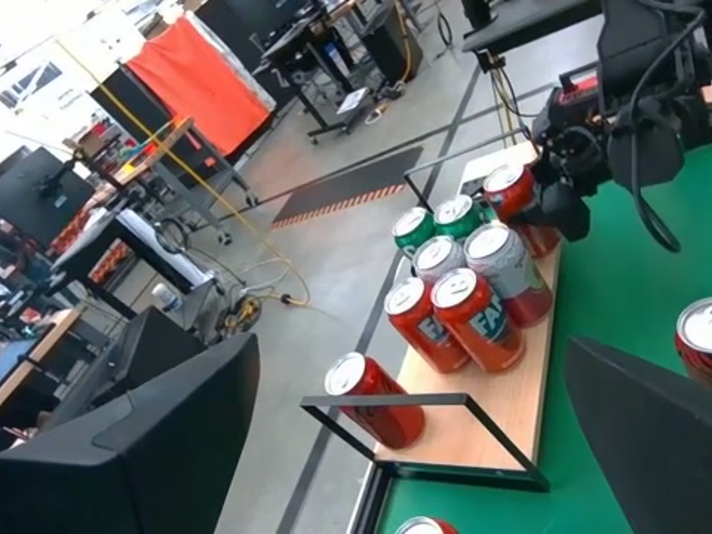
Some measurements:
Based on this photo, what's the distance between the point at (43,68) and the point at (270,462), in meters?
Around 4.877 m.

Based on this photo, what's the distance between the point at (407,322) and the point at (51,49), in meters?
Around 5.830 m.

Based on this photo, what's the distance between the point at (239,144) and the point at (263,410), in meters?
Around 4.054 m.

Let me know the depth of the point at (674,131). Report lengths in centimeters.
Around 40.9 cm.

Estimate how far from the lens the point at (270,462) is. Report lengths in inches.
Around 80.8 in.

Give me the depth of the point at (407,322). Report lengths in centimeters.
Around 54.1 cm.

